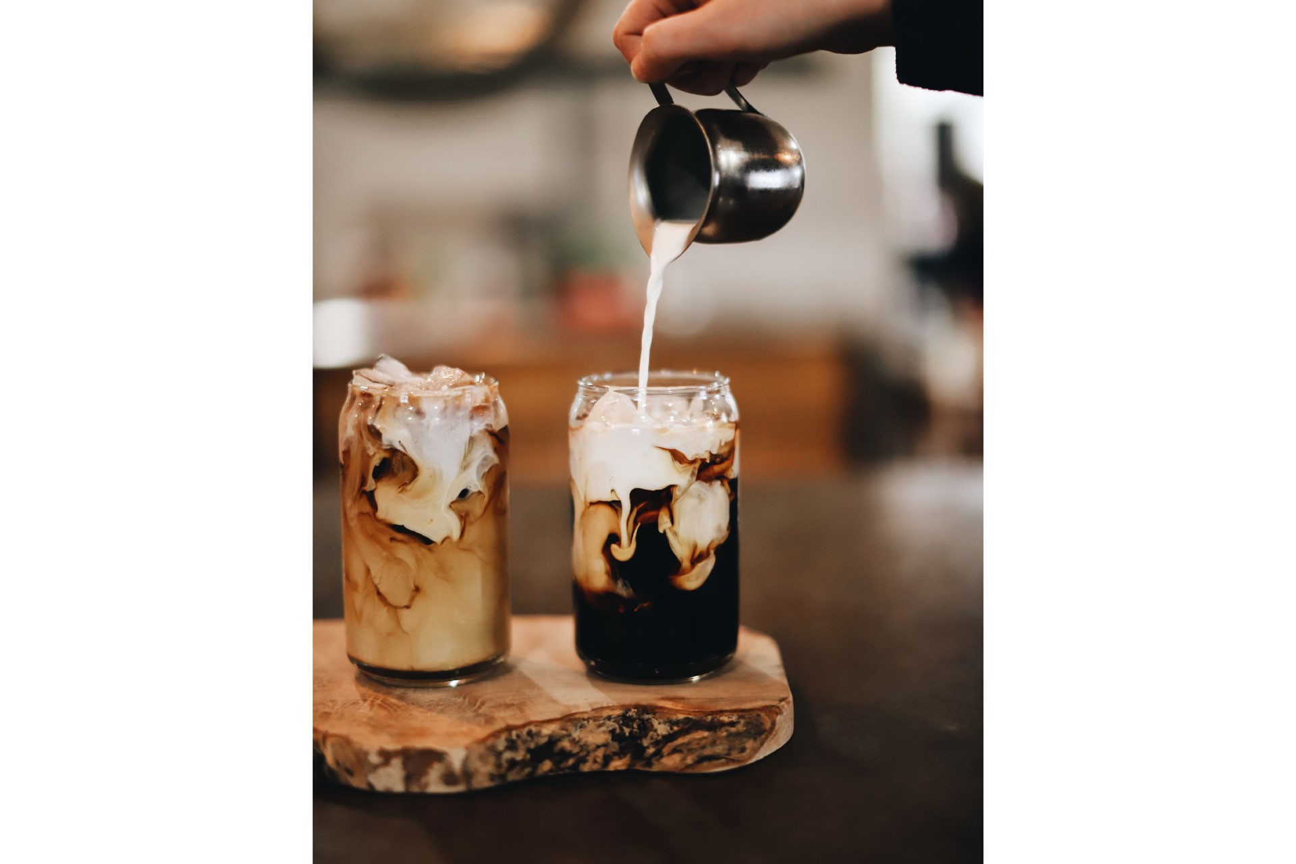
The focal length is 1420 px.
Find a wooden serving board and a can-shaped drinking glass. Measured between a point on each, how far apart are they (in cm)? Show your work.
Wooden serving board: at (541, 717), depth ~ 54.7 cm
Can-shaped drinking glass: at (424, 524), depth ~ 57.6 cm
Difference in the image plane ~ 8.8 cm
Depth difference = 57.6 - 54.7 = 2.9 cm
Straight-line distance = sqrt(difference in the image plane**2 + depth difference**2) = sqrt(8.8**2 + 2.9**2) = 9.3 cm
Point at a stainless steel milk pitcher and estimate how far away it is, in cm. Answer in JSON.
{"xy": [713, 171], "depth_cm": 59.7}
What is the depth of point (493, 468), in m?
0.589
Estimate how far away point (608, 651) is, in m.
0.588
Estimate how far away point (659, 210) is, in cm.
65.1
